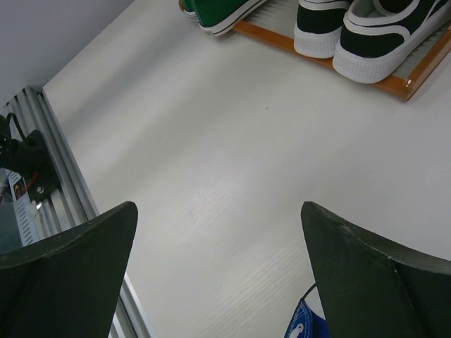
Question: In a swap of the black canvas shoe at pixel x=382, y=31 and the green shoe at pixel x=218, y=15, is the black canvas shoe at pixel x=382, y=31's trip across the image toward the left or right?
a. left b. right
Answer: a

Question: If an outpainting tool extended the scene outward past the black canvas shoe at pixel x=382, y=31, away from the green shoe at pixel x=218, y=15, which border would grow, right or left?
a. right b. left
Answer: a

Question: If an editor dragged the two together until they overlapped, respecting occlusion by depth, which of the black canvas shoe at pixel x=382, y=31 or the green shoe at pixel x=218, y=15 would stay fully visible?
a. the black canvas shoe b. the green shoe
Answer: a

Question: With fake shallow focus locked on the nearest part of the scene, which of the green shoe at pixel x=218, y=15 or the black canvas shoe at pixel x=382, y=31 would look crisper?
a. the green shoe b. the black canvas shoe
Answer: b

